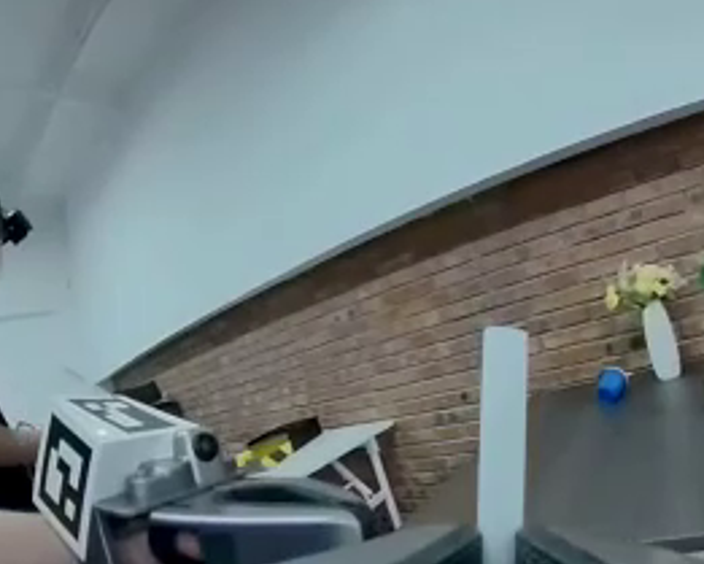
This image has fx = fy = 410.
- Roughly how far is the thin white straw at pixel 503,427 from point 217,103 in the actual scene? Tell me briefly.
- Taking depth into account, the thin white straw at pixel 503,427 and point 217,103 are 2203mm apart.
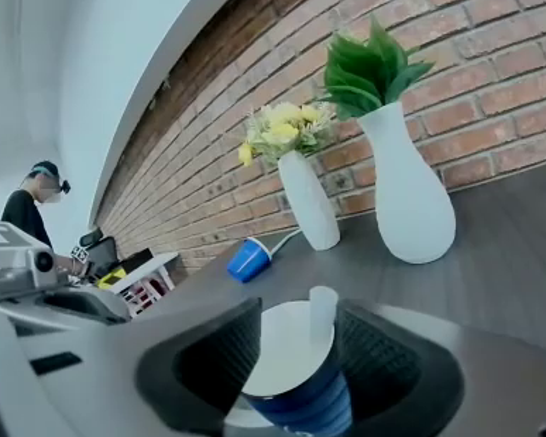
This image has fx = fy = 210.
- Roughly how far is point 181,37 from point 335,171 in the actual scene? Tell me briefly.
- Taking depth into account, point 181,37 and point 335,171 are 600mm apart.
